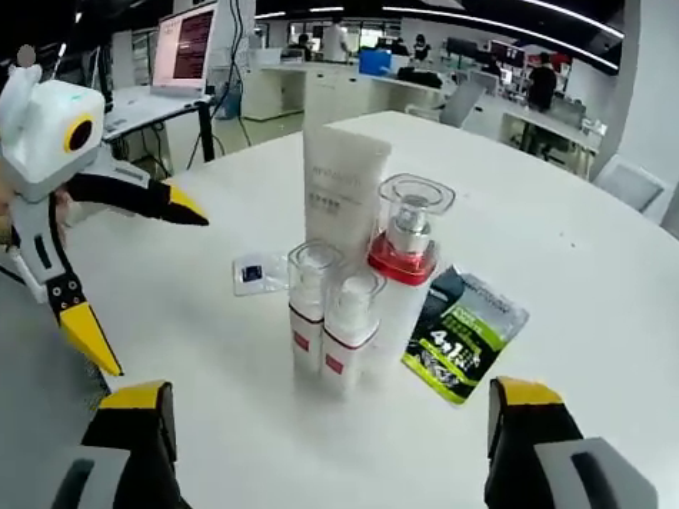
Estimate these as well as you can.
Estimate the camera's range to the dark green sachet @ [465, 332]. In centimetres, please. About 27.6 centimeters from the camera.
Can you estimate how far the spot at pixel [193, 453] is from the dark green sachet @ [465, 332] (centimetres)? 26.6 centimeters
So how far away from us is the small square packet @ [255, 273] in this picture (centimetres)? 33.2 centimeters, roughly.
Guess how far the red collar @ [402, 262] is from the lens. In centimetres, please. 16.5 centimeters.
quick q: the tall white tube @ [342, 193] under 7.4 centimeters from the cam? No
